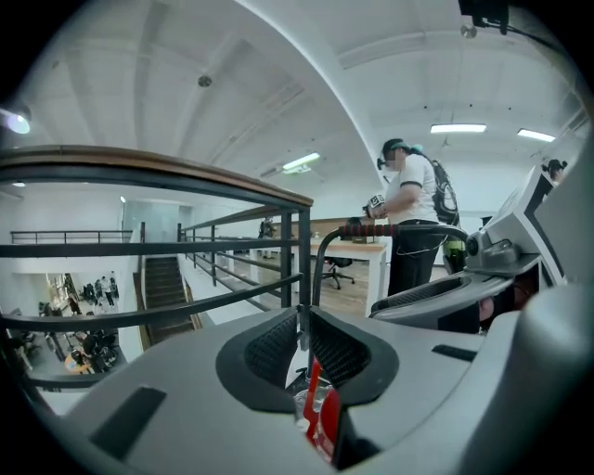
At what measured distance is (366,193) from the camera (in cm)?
392.3

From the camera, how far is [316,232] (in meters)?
4.778

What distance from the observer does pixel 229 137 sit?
316.3 cm

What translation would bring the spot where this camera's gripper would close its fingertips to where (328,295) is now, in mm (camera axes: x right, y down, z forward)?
(349, 737, 1710)

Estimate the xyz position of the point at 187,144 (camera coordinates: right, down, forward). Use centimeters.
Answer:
(-342.9, -282.1, 307.4)

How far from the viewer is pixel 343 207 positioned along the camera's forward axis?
4379 mm

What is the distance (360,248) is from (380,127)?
3.341 metres

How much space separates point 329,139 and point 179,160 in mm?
3871

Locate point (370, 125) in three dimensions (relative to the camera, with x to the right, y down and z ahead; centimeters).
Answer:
(156.2, -254.8, 250.2)

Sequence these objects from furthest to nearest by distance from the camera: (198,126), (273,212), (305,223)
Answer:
(198,126) > (273,212) > (305,223)

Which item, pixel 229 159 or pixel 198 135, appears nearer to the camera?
pixel 198 135

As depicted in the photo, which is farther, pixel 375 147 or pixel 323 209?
pixel 323 209

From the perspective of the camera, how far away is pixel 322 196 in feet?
15.844

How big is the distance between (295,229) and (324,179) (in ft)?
7.158

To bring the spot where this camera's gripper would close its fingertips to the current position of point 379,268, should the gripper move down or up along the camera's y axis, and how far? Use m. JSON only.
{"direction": "down", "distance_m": 0.118}

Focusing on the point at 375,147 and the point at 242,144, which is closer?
the point at 375,147

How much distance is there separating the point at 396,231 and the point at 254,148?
4558 millimetres

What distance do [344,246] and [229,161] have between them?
17.092ft

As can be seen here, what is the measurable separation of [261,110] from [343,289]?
3903 mm

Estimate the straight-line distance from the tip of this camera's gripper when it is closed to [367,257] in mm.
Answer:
724

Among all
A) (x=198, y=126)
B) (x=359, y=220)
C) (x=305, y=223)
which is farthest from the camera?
(x=198, y=126)

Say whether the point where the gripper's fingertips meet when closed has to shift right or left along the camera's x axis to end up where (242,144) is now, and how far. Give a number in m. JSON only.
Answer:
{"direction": "left", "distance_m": 1.698}

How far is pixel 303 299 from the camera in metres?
0.745

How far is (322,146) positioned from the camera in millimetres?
3476

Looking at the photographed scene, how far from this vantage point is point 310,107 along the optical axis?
226.1 centimetres

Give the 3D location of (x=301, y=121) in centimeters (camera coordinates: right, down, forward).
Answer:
(-1.6, -265.8, 266.0)

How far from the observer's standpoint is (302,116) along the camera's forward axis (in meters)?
2.517
